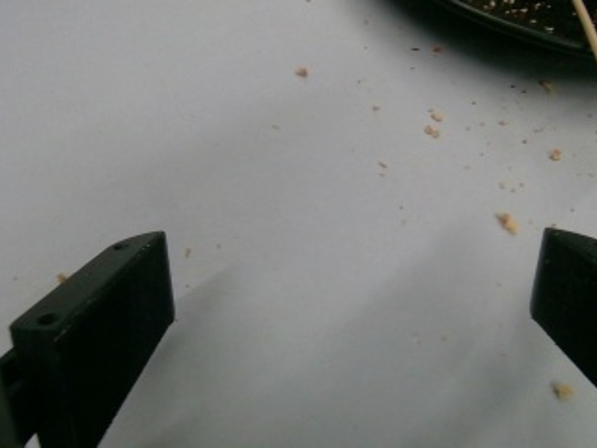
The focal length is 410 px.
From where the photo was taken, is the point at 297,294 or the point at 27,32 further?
the point at 27,32

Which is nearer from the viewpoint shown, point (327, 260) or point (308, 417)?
point (308, 417)

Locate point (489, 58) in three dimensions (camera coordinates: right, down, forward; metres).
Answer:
(0.080, -0.069, 0.165)

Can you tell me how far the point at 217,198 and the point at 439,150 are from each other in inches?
3.07

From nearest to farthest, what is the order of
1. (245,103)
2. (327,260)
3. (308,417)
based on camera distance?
(308,417) < (327,260) < (245,103)

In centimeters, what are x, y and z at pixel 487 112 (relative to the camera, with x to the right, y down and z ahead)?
(7.1, -4.2, 15.0)

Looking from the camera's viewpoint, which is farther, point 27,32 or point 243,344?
point 27,32

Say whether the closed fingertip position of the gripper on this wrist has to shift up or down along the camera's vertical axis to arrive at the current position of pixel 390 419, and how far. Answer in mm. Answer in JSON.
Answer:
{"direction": "down", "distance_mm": 41}

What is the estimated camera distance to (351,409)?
100mm

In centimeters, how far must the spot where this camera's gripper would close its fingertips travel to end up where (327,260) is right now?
0.8

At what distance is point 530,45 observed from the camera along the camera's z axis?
170 millimetres

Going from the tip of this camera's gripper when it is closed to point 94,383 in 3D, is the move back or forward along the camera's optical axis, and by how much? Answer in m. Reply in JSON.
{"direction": "back", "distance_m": 0.049}

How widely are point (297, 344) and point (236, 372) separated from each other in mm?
17

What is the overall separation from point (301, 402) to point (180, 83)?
120 mm

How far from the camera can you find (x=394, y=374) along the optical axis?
0.10 m

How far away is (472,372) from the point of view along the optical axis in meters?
0.10

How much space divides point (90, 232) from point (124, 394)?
0.212ft

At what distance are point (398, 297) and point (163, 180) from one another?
8.2cm

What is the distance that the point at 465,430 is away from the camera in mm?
98

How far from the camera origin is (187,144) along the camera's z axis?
139 mm

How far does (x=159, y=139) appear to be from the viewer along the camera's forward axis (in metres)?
0.14

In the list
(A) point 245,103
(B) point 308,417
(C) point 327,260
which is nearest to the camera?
(B) point 308,417

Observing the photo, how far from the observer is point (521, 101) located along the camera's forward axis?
15.3 cm

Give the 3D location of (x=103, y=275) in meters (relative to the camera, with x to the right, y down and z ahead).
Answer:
(-0.033, 0.009, 0.070)

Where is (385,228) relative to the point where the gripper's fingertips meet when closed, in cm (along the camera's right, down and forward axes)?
(1.4, -0.6, 1.2)

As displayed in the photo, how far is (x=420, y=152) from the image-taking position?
0.459 ft

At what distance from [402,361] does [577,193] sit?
0.283 feet
